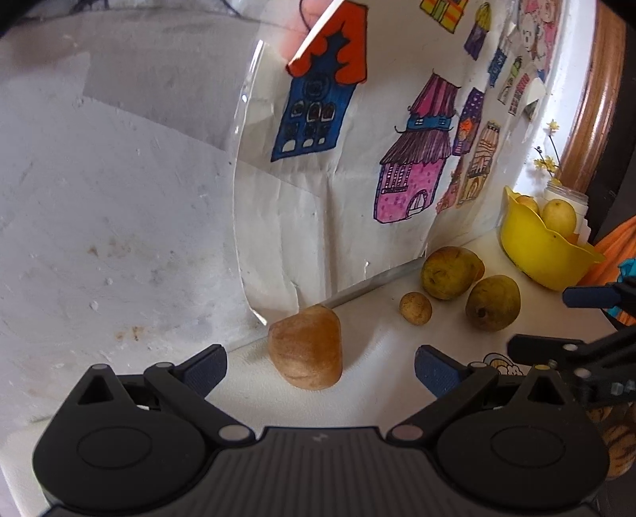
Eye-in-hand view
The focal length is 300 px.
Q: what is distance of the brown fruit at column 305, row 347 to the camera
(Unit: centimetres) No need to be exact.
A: Around 15 centimetres
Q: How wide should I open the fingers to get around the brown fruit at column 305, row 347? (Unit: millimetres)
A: Around 40 millimetres
